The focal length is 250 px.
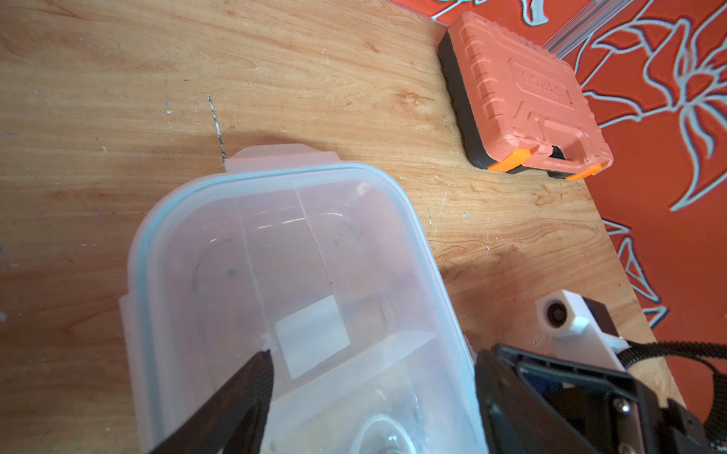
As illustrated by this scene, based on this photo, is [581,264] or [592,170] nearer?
[581,264]

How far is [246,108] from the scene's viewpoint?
7.99 inches

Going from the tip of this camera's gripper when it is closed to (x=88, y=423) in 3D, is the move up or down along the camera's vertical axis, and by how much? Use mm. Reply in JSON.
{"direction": "down", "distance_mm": 38}

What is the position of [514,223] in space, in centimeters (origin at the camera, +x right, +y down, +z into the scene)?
(18.3, 0.4, 31.9)

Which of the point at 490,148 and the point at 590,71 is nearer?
the point at 490,148

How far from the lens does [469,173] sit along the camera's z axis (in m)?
0.31

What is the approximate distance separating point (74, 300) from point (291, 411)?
127mm

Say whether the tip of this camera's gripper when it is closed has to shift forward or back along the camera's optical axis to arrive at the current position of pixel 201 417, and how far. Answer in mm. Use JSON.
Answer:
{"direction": "back", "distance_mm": 31}

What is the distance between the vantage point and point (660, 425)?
141 mm

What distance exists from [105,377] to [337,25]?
1.087ft

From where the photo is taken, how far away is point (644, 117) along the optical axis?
17.36 inches

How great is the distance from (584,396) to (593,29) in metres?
0.64

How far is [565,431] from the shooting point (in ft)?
0.20

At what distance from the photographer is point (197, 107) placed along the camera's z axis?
18.6 centimetres

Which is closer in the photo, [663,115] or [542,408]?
[542,408]

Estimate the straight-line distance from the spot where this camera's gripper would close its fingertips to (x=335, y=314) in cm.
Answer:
9.3

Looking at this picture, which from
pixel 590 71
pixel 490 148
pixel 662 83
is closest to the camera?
pixel 490 148

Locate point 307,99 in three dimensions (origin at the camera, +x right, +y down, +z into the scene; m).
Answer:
(-0.055, -0.103, 0.233)

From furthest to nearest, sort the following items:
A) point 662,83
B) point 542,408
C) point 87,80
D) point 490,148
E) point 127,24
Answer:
point 662,83, point 490,148, point 127,24, point 87,80, point 542,408

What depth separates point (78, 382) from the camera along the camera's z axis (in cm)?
12.0

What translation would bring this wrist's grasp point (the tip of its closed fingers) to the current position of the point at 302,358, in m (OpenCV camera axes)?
(-0.042, 0.034, 0.071)

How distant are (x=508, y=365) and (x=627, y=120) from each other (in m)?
0.55

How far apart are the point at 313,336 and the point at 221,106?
173 millimetres

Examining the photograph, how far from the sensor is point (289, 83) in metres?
0.23

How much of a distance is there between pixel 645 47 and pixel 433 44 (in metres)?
0.39

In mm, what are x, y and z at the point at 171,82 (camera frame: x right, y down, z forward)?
(-141, -93, 183)

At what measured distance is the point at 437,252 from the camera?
0.25 m
